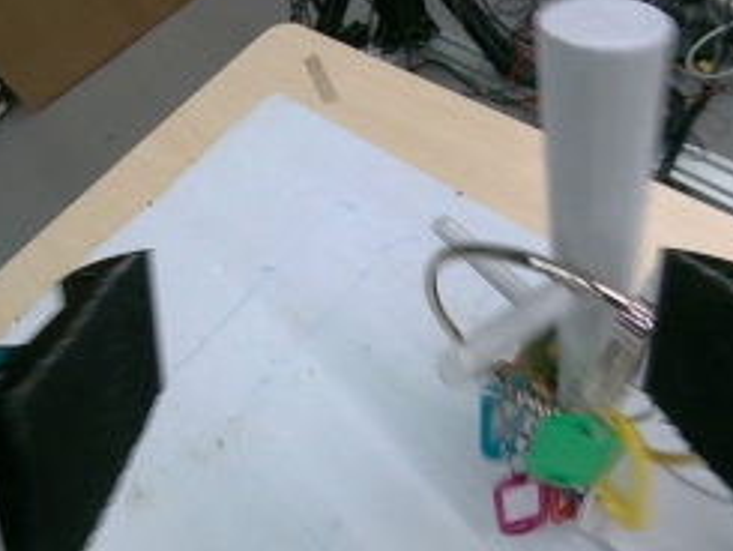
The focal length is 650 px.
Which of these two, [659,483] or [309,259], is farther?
[309,259]

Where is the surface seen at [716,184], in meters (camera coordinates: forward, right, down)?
(1.088, 0.572, -0.150)

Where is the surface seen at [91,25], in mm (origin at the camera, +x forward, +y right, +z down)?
(1694, -741, -672)

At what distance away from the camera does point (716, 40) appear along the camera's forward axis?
1231mm

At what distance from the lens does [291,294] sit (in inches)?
16.05

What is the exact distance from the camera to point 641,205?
0.129 meters

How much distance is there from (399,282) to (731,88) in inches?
41.93

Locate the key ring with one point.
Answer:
(516, 297)

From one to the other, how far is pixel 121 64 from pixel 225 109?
1398 mm

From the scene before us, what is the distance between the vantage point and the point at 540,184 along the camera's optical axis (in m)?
0.424

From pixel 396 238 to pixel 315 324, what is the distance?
7.4cm

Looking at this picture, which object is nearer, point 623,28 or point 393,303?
point 623,28

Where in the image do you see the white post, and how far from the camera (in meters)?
[596,160], 0.115 meters

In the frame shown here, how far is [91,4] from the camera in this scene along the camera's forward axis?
1.663 m

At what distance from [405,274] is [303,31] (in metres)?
0.296

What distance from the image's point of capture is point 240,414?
0.375 m

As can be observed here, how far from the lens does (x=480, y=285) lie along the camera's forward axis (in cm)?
37.8

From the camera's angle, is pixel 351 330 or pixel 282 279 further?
pixel 282 279

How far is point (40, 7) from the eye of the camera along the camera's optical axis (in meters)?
1.587
